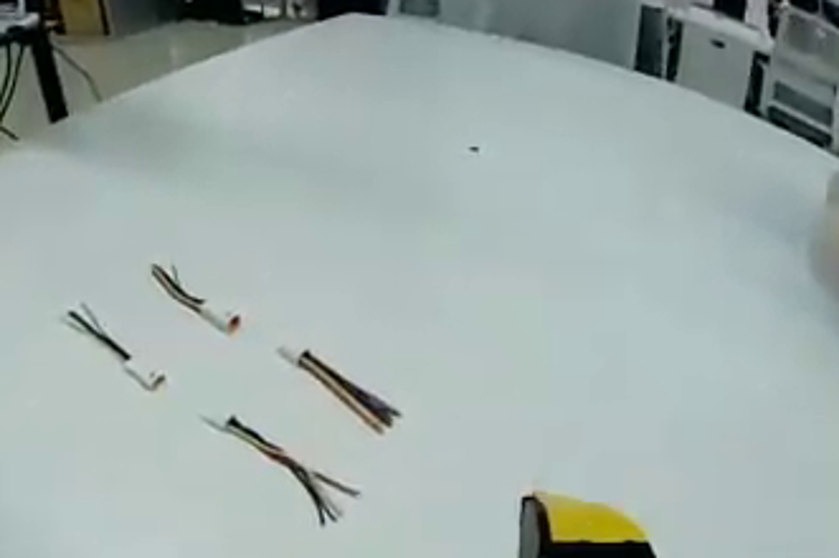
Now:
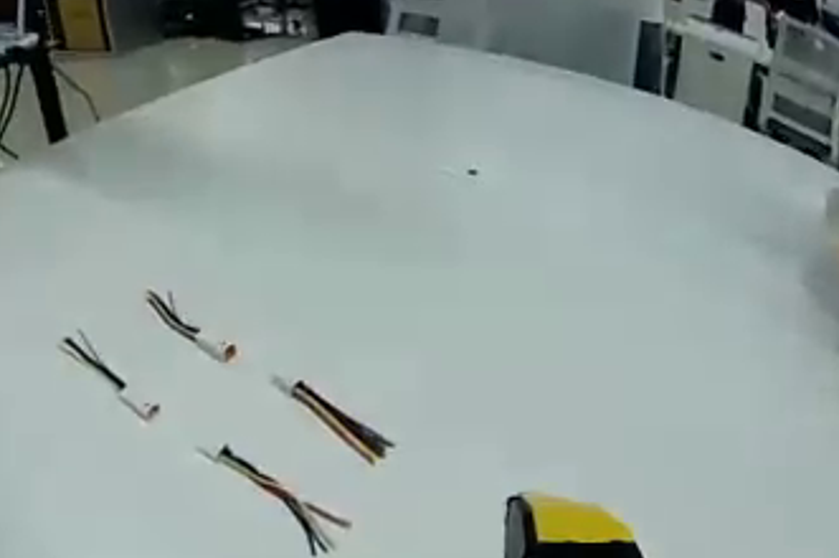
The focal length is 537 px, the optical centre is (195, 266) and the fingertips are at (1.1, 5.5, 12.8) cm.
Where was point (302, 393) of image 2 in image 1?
[309, 363]
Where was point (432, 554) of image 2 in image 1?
[441, 524]
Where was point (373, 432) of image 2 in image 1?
[381, 401]
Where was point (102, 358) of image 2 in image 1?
[106, 330]
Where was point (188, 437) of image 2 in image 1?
[194, 407]
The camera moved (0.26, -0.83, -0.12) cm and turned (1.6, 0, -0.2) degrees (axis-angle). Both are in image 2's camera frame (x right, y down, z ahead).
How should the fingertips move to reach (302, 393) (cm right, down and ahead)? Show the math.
Match in image 1: (309, 363)
Lens distortion: too large to triangulate
Estimated depth ~ 29.6 cm
Right of the camera ~ 6.1 cm
Down from the camera ~ 7.2 cm
Offset = (right, down, depth) - fingertips = (6.1, 7.2, 29.6) - (1.1, 5.5, 12.8) = (5.0, 1.7, 16.8) cm
Between the fingers? no
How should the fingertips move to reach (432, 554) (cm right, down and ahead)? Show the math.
Match in image 1: (441, 524)
Lens distortion: too large to triangulate
Estimated depth ~ 20.1 cm
Right of the camera ~ 10.8 cm
Down from the camera ~ 13.0 cm
Offset = (right, down, depth) - fingertips = (10.8, 13.0, 20.1) - (1.1, 5.5, 12.8) = (9.7, 7.5, 7.3) cm
Between the fingers? no
